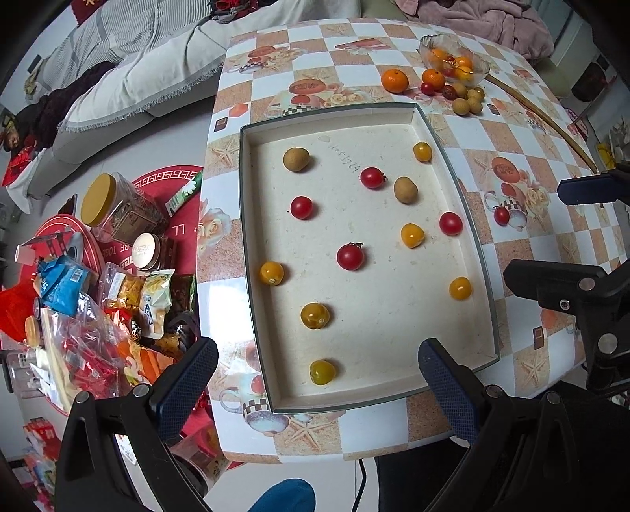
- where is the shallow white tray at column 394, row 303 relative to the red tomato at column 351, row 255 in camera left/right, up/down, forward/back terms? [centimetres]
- right: 4 centimetres, down: 4 centimetres, forward: 1 centimetre
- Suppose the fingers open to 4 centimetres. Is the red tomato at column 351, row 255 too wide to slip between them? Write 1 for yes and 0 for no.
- 0
